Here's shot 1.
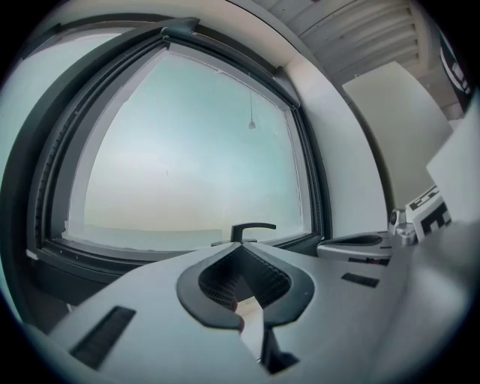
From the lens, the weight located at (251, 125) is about 404 mm away.
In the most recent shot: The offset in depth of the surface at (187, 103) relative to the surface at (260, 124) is -178 mm.
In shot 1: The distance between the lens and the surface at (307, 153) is 508 mm.
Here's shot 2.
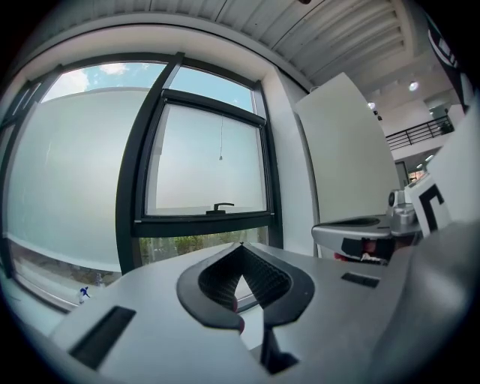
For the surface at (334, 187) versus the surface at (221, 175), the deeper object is the surface at (221, 175).
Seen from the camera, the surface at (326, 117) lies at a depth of 487 mm.
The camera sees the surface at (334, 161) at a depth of 478 mm.
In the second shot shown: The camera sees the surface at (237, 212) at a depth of 737 mm.
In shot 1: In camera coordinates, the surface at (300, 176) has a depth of 522 mm.
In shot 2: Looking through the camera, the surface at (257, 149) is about 931 mm away.
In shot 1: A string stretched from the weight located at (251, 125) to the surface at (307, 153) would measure 320 mm.
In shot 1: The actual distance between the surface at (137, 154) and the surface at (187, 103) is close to 209 mm.
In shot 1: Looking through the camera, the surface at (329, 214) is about 430 mm away.
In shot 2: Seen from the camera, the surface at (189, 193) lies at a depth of 605 mm.
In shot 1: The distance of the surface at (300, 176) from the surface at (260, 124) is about 307 mm.
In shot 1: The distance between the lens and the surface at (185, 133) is 252 mm.
